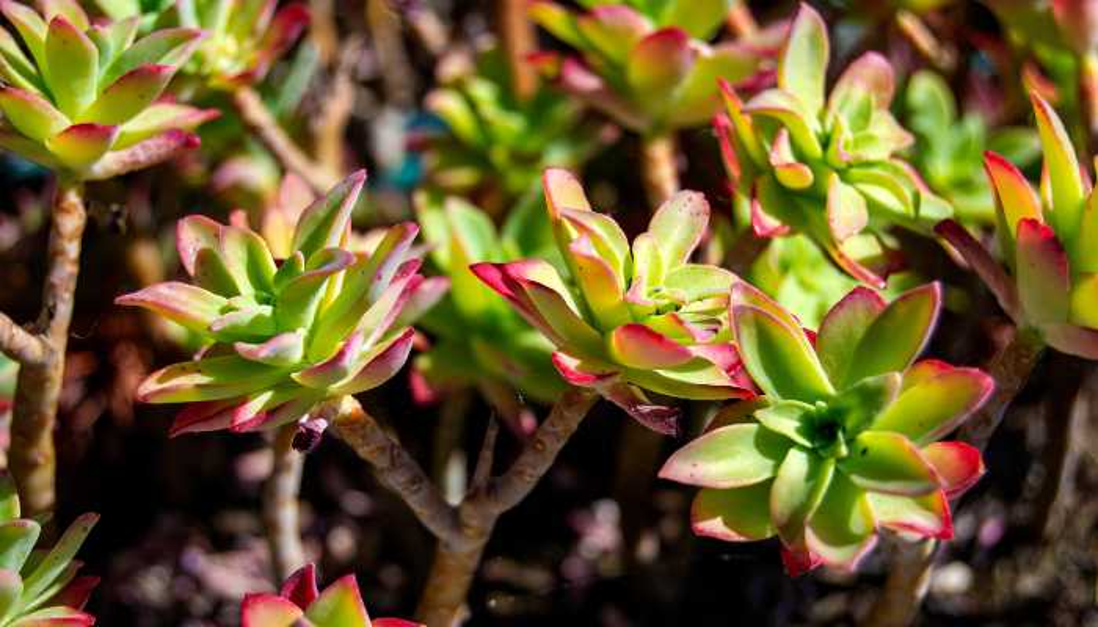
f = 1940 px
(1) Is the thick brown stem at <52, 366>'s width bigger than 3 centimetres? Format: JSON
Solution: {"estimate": false}
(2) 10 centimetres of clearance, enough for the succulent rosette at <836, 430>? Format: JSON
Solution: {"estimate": true}
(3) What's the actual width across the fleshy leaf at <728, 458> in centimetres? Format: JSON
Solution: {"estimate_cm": 1.6}
